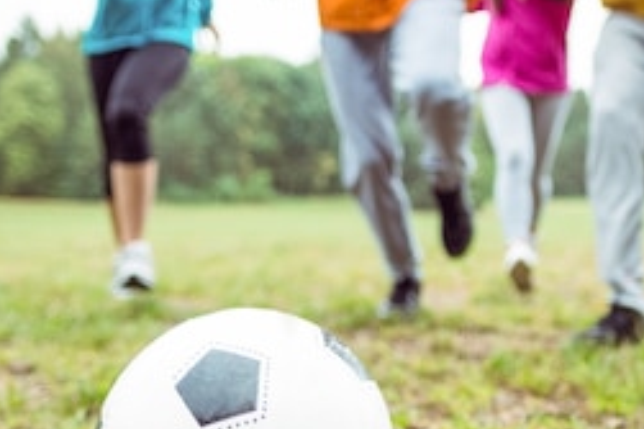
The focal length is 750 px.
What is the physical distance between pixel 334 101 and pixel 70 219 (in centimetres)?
2547

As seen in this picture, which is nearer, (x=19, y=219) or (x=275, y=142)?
(x=19, y=219)

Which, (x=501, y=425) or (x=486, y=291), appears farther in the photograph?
(x=486, y=291)

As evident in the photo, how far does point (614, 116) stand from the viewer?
3.58 m

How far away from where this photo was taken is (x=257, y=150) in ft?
159

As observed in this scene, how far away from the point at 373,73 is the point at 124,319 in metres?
1.96

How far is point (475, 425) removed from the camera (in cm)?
237

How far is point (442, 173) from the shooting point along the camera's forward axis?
4.30 m

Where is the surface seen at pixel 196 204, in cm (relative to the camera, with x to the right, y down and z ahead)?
(-692, -53, 4199)

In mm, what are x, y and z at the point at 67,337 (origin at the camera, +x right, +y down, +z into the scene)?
(-1294, 633, 3865)

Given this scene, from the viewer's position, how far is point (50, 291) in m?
5.86

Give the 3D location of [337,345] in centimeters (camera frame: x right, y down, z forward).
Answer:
(3, 28, 160)

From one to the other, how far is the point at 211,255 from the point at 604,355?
23.9 feet

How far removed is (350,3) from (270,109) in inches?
1856

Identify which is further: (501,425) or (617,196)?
(617,196)

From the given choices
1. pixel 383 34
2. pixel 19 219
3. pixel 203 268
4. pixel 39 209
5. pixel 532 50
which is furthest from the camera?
pixel 39 209

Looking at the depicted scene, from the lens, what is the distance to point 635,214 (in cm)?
363

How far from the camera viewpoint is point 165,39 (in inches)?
183

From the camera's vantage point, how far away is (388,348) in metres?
3.56

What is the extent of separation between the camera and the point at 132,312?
451cm

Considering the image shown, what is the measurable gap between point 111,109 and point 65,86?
5289 centimetres

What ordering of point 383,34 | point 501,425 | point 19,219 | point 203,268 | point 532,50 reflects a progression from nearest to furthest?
point 501,425
point 383,34
point 532,50
point 203,268
point 19,219

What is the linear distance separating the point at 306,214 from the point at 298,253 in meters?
20.6
